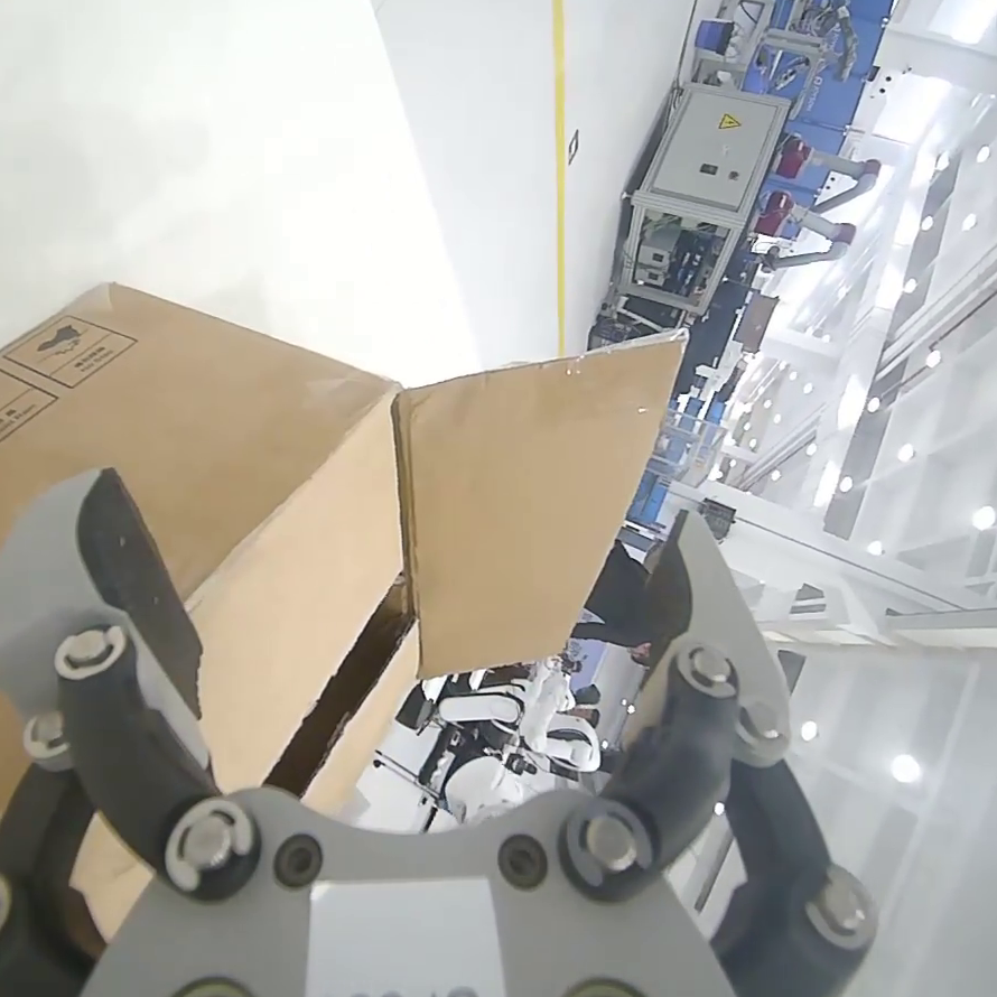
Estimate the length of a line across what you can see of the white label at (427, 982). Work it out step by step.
Actual size ≈ 2.0 cm
Endpoints: (306, 982), (503, 982)
Size in pixels = 503 - 306 = 197 px
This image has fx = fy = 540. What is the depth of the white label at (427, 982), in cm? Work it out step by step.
Depth = focal length × actual size / size in pixels = 540 × 2.0 / 197 = 5.5 cm
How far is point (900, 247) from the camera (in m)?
5.86
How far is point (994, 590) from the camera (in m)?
4.66
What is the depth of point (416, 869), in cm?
6.0
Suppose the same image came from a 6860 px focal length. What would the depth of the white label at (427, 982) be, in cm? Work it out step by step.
Depth = focal length × actual size / size in pixels = 6860 × 2.0 / 197 = 69.6 cm
